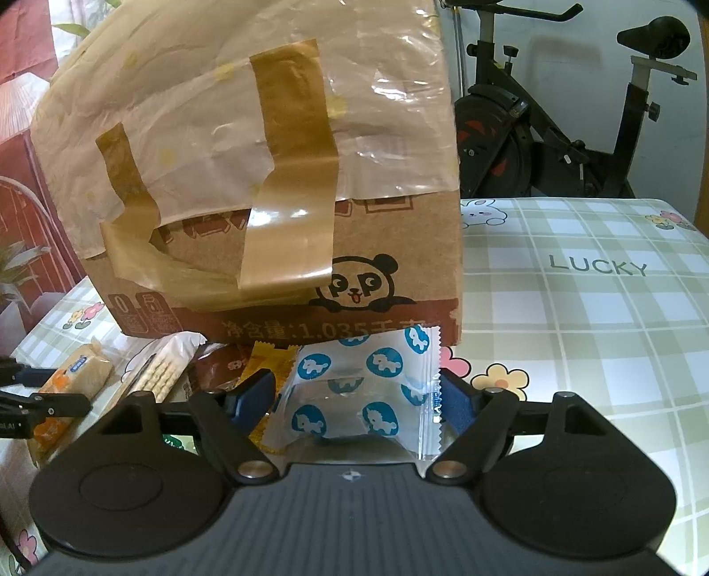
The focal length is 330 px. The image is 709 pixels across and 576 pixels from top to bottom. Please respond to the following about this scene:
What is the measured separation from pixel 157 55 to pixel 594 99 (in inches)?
51.23

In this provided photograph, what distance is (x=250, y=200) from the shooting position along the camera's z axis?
0.467 ft

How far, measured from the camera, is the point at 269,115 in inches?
4.60

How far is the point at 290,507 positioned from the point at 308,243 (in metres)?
0.07

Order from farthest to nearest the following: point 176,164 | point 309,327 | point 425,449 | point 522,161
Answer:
point 522,161
point 309,327
point 176,164
point 425,449

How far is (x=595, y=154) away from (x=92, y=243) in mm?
1119

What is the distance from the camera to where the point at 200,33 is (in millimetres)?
94

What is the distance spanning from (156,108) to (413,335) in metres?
0.16

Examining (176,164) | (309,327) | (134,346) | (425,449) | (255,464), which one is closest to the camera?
(255,464)

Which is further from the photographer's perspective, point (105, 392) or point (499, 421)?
point (105, 392)

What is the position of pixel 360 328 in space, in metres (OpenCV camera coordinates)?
(0.005, 0.020, 0.180)

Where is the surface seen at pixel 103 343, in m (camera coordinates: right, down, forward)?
(-0.248, 0.051, 0.260)

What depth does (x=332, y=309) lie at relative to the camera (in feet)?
0.57

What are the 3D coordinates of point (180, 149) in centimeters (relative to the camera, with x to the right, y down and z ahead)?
(-8.1, -6.8, 13.1)

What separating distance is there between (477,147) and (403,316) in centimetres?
119.8

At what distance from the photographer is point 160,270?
10.7cm

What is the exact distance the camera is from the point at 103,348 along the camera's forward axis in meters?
0.25

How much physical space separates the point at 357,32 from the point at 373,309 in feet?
0.42

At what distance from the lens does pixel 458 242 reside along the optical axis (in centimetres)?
14.0

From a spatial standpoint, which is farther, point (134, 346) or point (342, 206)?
point (134, 346)

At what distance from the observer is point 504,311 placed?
0.625 ft

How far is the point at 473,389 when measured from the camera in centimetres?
10.2

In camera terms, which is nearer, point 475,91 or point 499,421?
point 499,421
